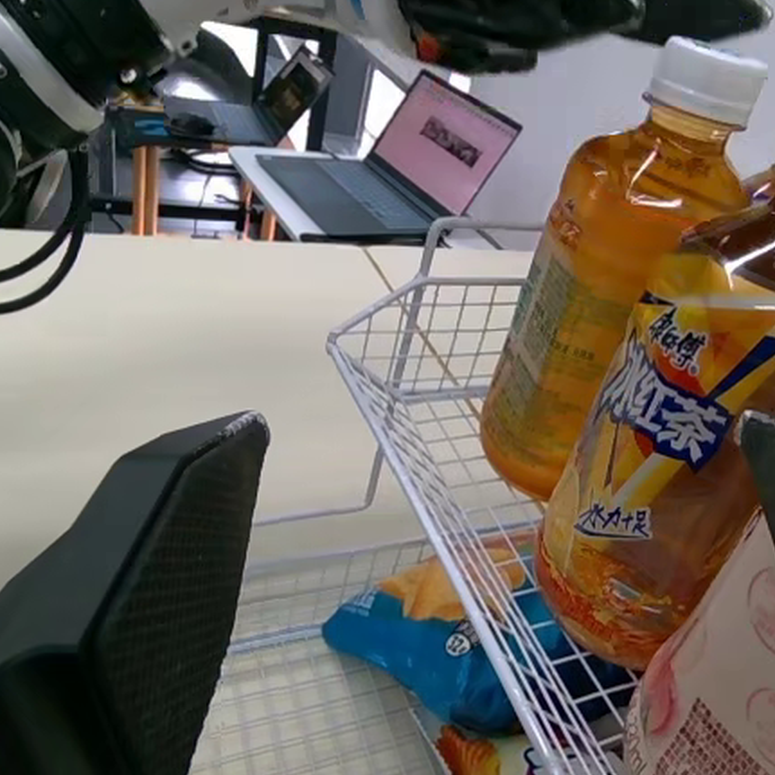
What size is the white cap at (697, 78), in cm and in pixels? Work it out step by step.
Physical size ≈ 3.1 cm
Edges: (657, 66), (757, 97)
Size in pixels = √((757 - 657)² + (97 - 66)²) = 105 px
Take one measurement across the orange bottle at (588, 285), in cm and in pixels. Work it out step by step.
Physical size ≈ 15.6 cm
Edges: (482, 442), (742, 58)
Size in pixels = √((742 - 482)² + (442 - 58)²) = 464 px
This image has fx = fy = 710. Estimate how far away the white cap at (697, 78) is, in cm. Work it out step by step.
Distance = focal length · physical size / size in pixels = 710 · 3.1 / 105 = 21.0 cm
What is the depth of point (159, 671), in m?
0.066
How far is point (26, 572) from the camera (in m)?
0.062
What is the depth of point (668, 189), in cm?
20.6
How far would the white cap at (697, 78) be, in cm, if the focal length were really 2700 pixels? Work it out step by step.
Distance = focal length · physical size / size in pixels = 2700 · 3.1 / 105 = 79.7 cm
